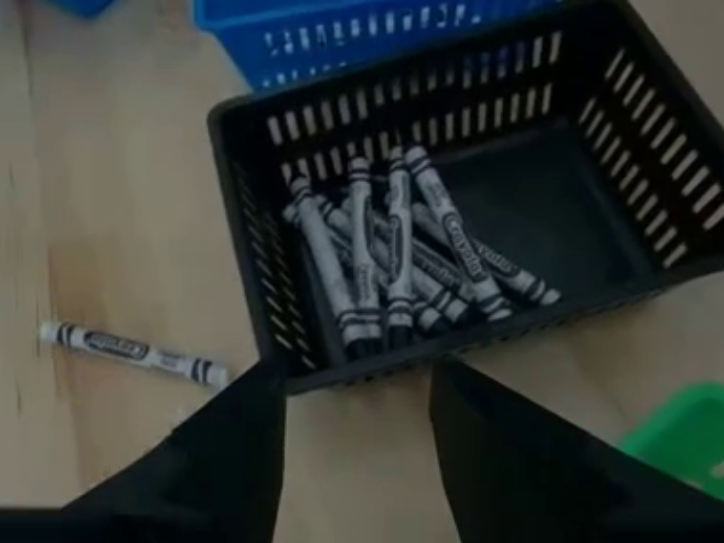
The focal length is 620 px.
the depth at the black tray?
202 mm
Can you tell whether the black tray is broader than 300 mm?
No
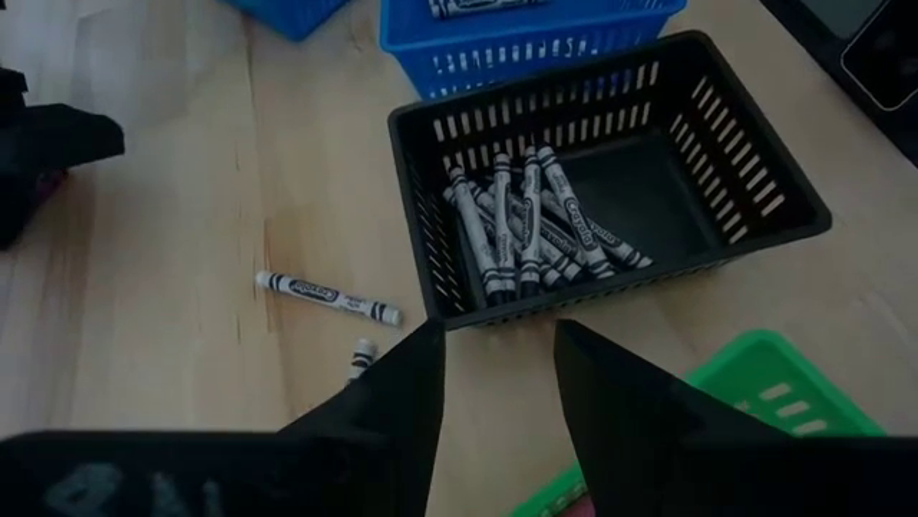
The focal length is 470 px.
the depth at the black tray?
251 mm
